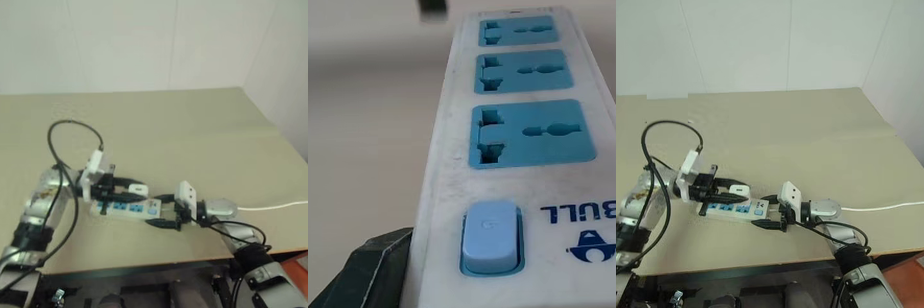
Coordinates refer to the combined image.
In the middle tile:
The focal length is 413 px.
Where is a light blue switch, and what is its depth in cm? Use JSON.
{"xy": [492, 237], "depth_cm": 7.7}
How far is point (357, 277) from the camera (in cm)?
6.8
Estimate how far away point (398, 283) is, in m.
0.07
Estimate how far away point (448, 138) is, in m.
0.11
